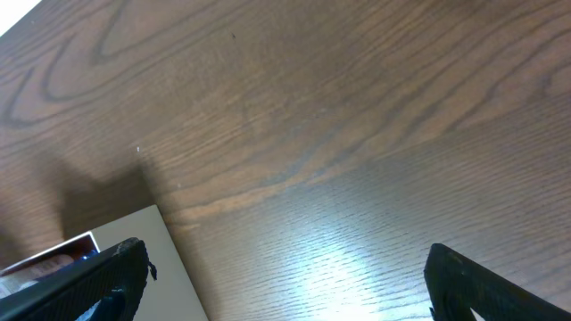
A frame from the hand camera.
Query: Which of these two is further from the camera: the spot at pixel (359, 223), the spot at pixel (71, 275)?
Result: the spot at pixel (359, 223)
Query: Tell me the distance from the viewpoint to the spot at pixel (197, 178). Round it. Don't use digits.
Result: thirty-four centimetres
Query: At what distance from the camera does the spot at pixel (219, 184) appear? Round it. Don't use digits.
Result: thirty-four centimetres
